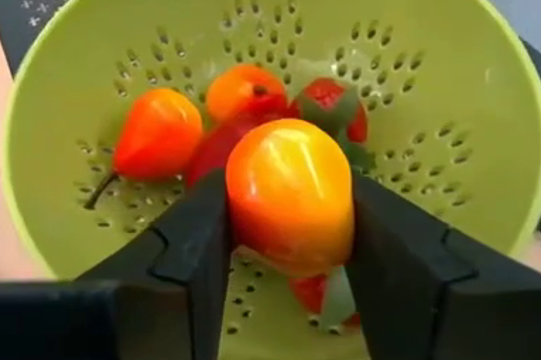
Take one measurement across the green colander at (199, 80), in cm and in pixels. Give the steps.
Actual size ≈ 15.1 cm
Edge pixels: (15, 91), (529, 61)
Size in the image = √((529 - 15)² + (91 - 61)²) = 515 px
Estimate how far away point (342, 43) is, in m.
0.188
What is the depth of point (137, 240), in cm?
7.0
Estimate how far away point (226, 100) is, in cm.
17.0
